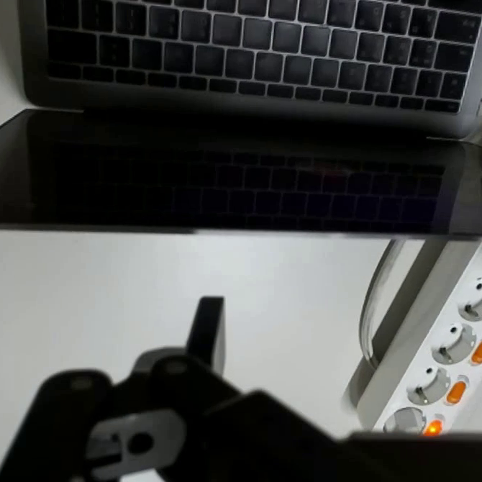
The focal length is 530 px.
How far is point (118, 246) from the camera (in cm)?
37.8
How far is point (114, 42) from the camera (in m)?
0.315
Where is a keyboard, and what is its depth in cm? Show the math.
Location: (371, 53)
Endpoints: (48, 56), (473, 56)
Apparent span = 473 - 48 = 425 px
True span ~ 27.5 cm
Depth = focal length * true span / apparent span = 530 * 27.5 / 425 = 34.3 cm
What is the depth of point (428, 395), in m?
0.449
